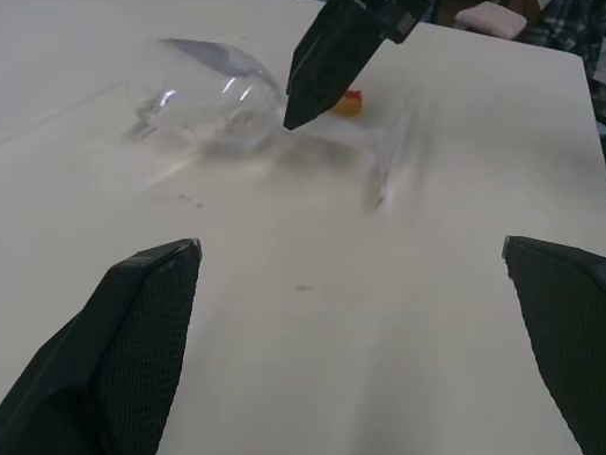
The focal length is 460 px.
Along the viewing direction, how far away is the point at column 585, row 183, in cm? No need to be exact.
34 cm
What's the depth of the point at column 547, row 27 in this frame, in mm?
1153 mm
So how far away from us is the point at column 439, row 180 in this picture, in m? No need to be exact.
0.32 m
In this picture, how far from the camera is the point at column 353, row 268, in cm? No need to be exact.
25 cm
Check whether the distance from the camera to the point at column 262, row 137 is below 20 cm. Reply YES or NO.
NO
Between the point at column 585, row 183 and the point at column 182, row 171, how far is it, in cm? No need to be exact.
29 cm
